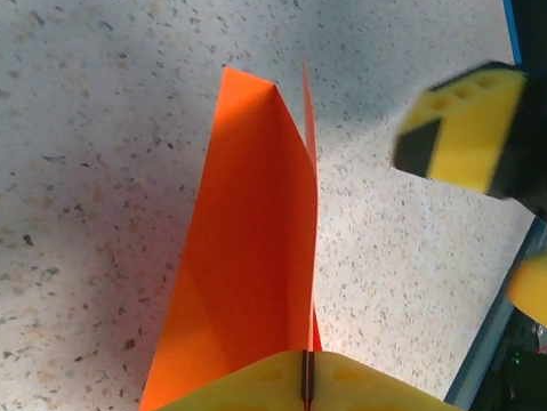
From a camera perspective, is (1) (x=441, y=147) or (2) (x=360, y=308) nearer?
(1) (x=441, y=147)

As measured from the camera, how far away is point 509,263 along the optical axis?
454 millimetres

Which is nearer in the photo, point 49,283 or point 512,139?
point 49,283

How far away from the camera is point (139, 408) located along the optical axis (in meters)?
0.156

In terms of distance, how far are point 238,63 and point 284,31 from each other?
0.133 feet

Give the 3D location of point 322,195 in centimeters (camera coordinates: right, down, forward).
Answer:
(2.7, -0.5, 23.8)

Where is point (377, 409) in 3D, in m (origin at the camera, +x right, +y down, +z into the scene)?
(0.016, 0.032, 0.068)

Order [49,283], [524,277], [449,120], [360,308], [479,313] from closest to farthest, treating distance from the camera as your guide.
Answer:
[524,277]
[49,283]
[449,120]
[360,308]
[479,313]

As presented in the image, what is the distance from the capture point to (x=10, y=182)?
134mm

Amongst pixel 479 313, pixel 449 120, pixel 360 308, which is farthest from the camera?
pixel 479 313

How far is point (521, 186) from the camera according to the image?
0.211 meters

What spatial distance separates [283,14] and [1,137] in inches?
5.75

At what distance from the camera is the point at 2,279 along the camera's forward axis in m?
0.131

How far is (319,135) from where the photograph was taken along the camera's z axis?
0.239 m

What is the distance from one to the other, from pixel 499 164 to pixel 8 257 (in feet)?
0.646

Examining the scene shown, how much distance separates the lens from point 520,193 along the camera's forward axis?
21.3 cm

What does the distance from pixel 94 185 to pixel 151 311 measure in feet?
0.159

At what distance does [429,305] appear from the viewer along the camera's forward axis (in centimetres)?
31.7

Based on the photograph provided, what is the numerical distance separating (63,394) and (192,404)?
0.092m

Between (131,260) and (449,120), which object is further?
(449,120)

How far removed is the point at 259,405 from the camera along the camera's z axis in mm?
69

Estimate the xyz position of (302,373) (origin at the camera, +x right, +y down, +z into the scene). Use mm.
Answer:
(5, 30, 78)

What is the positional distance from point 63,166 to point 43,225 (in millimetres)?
20
